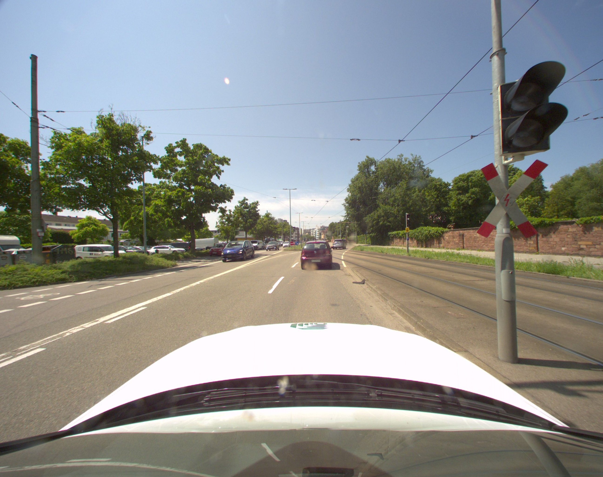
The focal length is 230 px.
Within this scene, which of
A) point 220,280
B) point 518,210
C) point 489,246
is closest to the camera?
point 220,280

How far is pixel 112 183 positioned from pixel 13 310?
34.2 feet

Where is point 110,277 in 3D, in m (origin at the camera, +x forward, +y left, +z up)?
(11.61, 10.04, -2.03)

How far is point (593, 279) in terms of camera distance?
6.66 meters

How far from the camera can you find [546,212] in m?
52.6

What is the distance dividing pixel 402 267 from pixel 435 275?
2563 millimetres

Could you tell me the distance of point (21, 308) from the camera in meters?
5.67

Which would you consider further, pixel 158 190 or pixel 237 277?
pixel 158 190

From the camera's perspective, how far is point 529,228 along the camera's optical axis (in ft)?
48.3

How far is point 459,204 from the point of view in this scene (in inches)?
2725

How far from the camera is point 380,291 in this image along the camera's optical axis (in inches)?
237

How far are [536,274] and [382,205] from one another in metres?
32.8

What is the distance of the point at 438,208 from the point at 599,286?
2686 inches

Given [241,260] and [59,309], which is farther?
[241,260]

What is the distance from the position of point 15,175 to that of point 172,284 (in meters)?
15.0

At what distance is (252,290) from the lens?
7074mm

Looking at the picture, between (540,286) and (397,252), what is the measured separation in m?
14.7

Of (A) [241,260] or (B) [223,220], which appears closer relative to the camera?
(A) [241,260]

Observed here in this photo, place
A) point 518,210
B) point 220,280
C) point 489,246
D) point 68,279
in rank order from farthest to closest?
point 518,210 → point 489,246 → point 68,279 → point 220,280

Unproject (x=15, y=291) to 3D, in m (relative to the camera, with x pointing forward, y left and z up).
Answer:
(8.59, 11.04, -2.02)

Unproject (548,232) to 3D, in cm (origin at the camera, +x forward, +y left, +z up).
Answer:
(1376, -1481, 28)

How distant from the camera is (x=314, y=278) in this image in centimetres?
874

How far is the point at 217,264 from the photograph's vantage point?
15.9 meters
